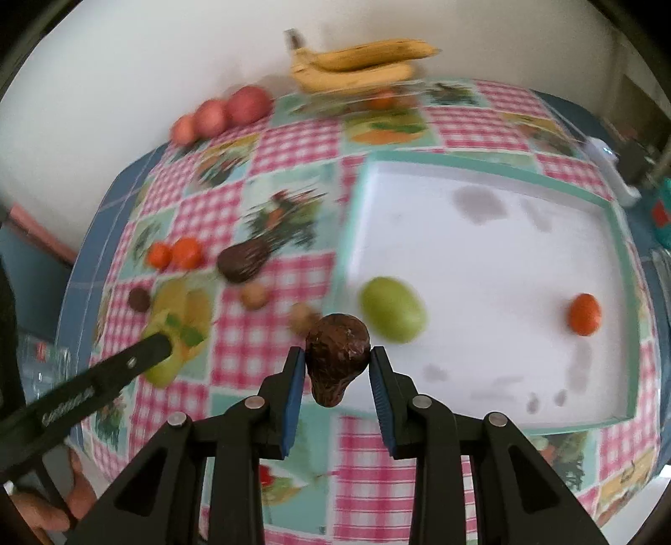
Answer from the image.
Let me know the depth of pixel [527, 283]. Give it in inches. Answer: Its depth is about 6.9 in.
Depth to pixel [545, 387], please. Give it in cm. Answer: Close to 14.1 cm.
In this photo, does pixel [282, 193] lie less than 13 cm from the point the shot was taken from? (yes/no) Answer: No
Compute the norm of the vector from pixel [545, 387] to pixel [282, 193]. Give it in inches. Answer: About 12.6 in.
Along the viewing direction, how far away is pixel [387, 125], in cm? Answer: Approximately 27.9 cm.
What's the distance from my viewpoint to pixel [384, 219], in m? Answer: Close to 0.228 m.
